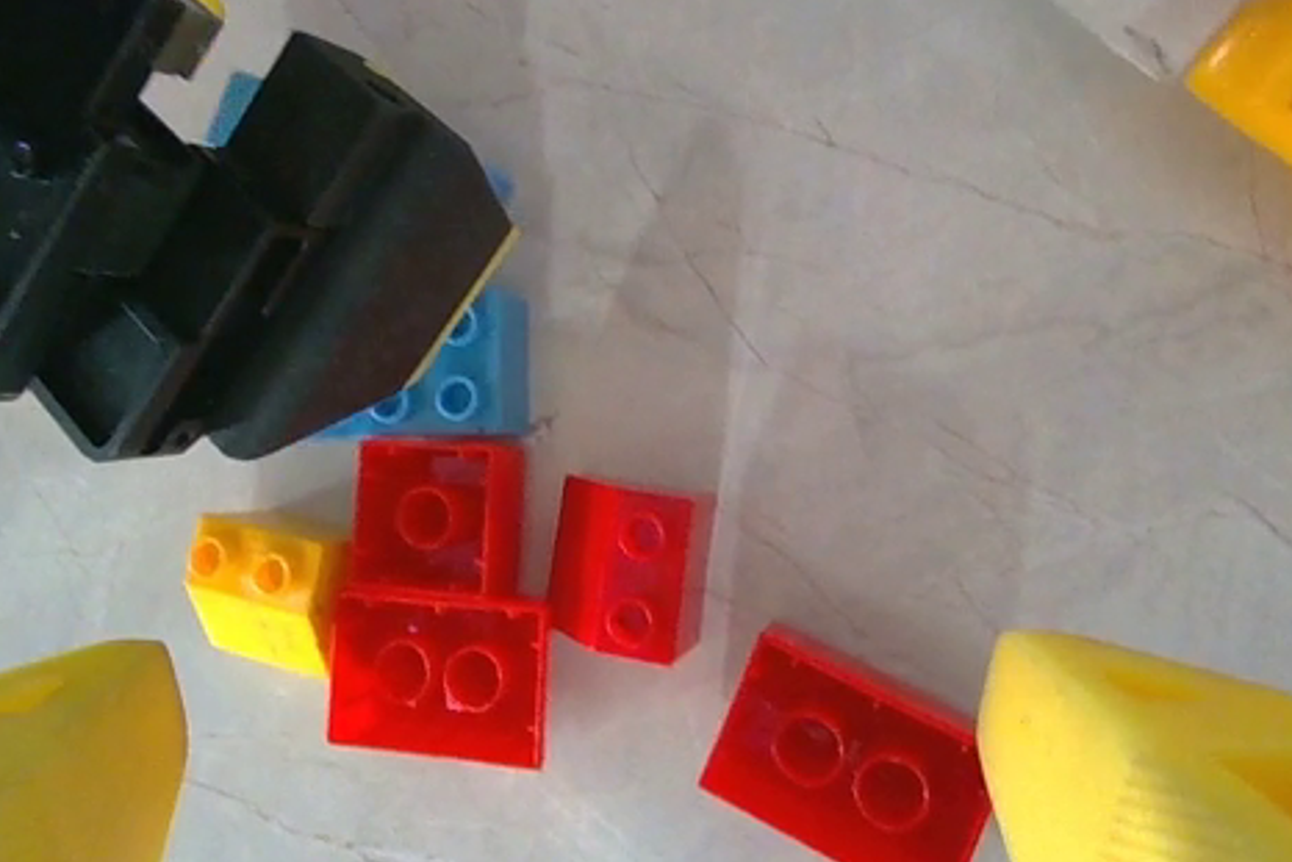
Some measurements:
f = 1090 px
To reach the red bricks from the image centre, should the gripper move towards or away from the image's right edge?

away from

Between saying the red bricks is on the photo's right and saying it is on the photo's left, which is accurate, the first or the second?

the second

